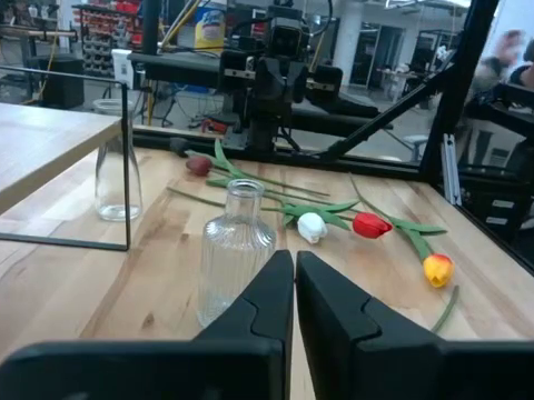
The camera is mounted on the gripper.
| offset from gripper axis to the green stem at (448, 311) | Right: 17.6 cm and down: 17.0 cm. |
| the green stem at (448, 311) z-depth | 35.8 cm. |
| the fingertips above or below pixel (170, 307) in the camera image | Above. |
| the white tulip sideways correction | Right: 5.0 cm. |
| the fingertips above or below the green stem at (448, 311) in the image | Above. |
